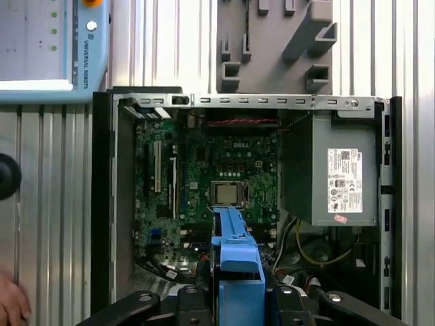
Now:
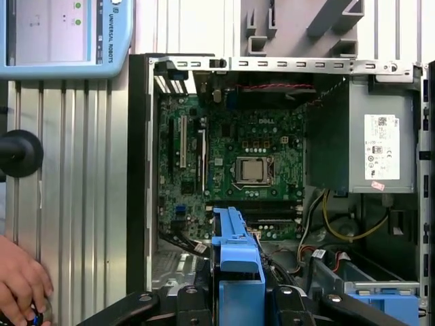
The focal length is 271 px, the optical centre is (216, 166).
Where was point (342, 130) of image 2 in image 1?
[307, 162]
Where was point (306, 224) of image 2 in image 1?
[280, 247]
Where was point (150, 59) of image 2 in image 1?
[114, 95]
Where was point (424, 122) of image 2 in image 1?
[385, 157]
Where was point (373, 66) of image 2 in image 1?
[335, 102]
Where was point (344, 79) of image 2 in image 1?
[308, 112]
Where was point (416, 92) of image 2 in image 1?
[379, 126]
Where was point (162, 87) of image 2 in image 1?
[135, 114]
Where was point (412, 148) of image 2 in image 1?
[375, 182]
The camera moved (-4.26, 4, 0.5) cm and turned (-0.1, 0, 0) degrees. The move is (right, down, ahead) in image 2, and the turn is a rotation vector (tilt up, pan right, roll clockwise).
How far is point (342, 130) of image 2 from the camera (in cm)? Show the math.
Same point in image 1: (307, 162)
Lens distortion: small
Corrected for the turn = (307, 162) rotated by (0.1, 0, 0) degrees = (307, 162)
Parallax in x = 307 - 342 = -35 px
Pixels from centre = 307 - 216 = 91 px
Depth = (focal length * move right - pixels from centre * move ahead) / parallax = (271 * (-4.26) - 91 * 0.5) / (-35) = (-1154.46 - 45.5) / (-35) = -1199.96 / (-35) = 34.3 cm
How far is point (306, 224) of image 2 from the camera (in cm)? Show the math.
Same point in image 1: (280, 247)
Lens distortion: small
Corrected for the turn = (280, 247) rotated by (0.1, 0, 0) degrees = (280, 246)
Parallax in x = 280 - 306 = -26 px
Pixels from centre = 280 - 216 = 64 px
Depth = (focal length * move right - pixels from centre * move ahead) / parallax = (271 * (-4.26) - 64 * 0.5) / (-26) = (-1154.46 - 32) / (-26) = -1186.46 / (-26) = 45.6 cm
